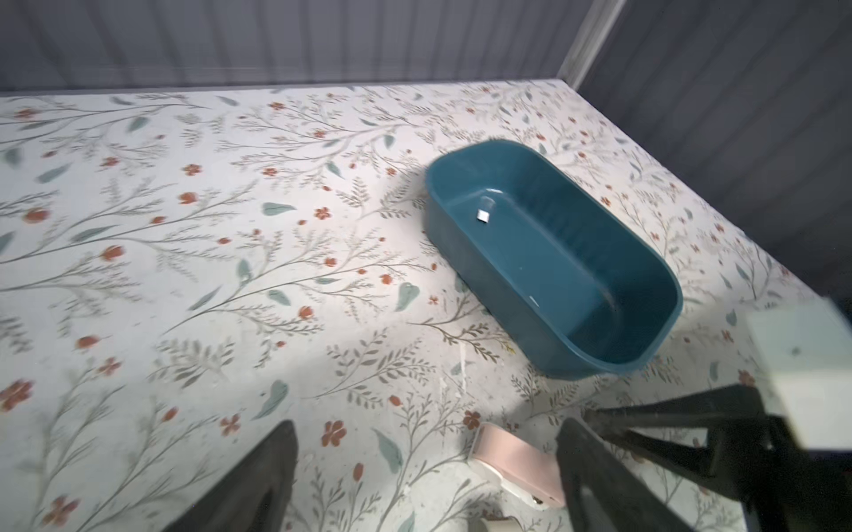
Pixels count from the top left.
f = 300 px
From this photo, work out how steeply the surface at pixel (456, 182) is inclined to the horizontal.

approx. 83°

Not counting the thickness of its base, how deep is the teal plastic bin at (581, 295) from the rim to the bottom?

approx. 63 millimeters

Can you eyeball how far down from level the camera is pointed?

approx. 52°

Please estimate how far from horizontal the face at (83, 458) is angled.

approx. 0°

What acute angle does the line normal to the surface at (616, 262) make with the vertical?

approx. 85°

